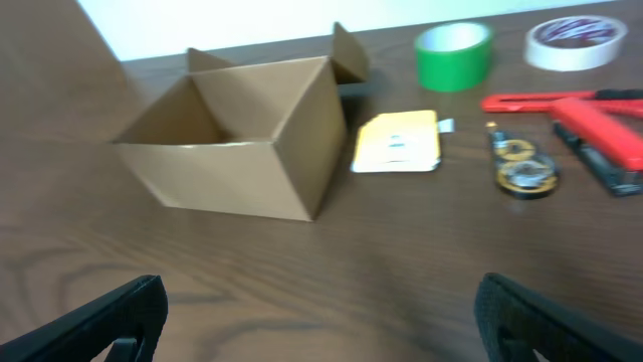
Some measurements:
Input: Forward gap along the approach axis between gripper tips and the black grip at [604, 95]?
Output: Around 24.4 centimetres forward.
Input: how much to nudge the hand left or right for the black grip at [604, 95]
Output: Roughly 27.1 centimetres right for the black grip at [604, 95].
